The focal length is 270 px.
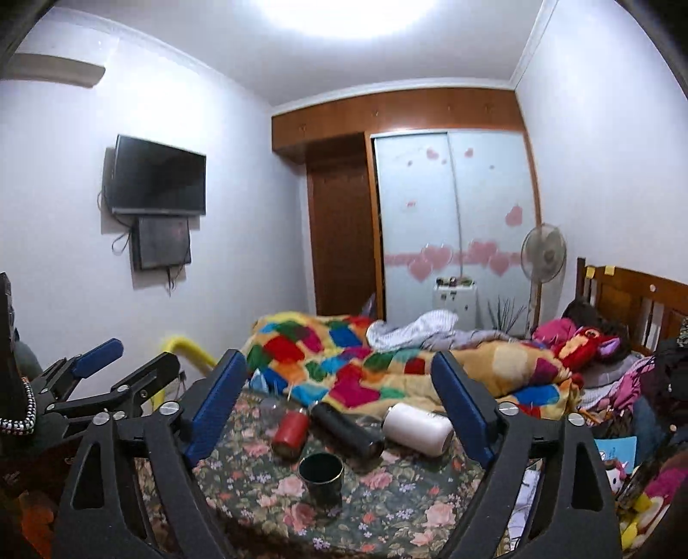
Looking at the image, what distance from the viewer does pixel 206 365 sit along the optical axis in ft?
5.40

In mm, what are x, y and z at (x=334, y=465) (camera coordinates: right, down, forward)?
(-2, 303, 372)

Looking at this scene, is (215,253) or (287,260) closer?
(215,253)

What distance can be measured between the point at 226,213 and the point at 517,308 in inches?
102.93

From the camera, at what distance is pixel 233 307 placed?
201.8 cm

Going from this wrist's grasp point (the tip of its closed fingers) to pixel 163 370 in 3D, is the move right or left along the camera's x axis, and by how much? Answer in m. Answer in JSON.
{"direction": "left", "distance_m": 0.107}

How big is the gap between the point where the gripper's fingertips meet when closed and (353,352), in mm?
1036

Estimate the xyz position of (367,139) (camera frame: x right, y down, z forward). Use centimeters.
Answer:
(30.0, -134.2, 220.2)

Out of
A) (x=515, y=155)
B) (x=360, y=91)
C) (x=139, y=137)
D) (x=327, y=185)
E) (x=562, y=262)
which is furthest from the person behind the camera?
(x=327, y=185)

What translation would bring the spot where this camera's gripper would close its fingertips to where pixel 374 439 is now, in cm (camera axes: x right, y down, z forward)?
(7.3, 25.9, 31.5)

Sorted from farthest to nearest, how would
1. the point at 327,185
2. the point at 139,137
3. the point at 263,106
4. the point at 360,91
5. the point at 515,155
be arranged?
1. the point at 327,185
2. the point at 263,106
3. the point at 360,91
4. the point at 515,155
5. the point at 139,137

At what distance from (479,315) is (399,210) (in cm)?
118.8

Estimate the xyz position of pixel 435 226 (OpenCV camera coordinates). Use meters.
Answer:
(0.879, -0.510, 2.183)

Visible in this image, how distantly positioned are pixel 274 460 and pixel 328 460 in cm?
16.2

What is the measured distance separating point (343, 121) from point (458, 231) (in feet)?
4.96

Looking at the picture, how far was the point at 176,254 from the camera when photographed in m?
1.39

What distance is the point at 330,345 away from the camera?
124.2cm

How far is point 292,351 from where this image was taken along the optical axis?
107.0 cm

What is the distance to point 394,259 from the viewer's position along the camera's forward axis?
7.743ft

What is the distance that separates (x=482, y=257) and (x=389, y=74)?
6.148 ft

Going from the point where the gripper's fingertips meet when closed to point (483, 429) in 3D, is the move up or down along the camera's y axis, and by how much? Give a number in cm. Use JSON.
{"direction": "down", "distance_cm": 1.8}

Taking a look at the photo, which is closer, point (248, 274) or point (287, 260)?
point (248, 274)

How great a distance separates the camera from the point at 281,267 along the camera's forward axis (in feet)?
9.13

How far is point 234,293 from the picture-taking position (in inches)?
79.62

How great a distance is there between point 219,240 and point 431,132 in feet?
6.68

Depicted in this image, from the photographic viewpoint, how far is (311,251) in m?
3.27

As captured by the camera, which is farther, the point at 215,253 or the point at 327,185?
the point at 327,185
